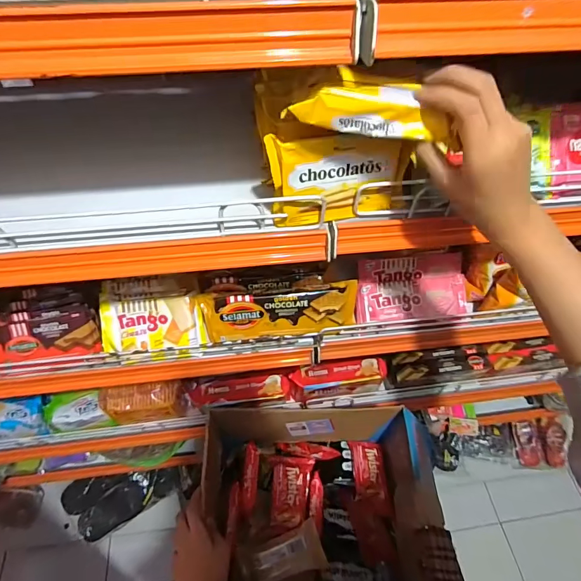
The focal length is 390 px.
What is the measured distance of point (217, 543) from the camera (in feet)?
1.792

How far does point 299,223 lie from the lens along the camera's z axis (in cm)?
40.1

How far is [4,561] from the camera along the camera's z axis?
1.136 m

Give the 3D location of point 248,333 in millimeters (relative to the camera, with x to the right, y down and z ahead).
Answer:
(-63, 65, 587)

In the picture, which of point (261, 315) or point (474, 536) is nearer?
point (261, 315)

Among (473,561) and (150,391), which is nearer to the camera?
(150,391)

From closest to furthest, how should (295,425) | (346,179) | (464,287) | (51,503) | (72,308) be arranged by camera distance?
(346,179)
(72,308)
(464,287)
(295,425)
(51,503)

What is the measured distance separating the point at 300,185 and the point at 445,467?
1142 millimetres

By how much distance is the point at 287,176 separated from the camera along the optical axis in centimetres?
36.2

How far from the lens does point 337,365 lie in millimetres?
791

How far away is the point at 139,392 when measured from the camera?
2.403ft

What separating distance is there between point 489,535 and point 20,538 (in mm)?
1425

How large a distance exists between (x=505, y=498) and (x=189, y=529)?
1110 millimetres

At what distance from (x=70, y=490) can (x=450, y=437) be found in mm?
1124

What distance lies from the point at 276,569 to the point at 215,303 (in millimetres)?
453

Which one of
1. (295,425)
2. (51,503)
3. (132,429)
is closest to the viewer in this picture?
(295,425)

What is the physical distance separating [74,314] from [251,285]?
0.254m

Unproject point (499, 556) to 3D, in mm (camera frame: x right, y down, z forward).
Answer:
(640, 815, 1205)

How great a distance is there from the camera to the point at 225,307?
570 millimetres

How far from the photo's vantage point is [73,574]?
1228 mm

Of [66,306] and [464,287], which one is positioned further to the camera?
[464,287]

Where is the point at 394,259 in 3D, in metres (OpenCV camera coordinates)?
(0.167, -0.050, 0.629)

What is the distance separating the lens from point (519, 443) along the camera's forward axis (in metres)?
1.229
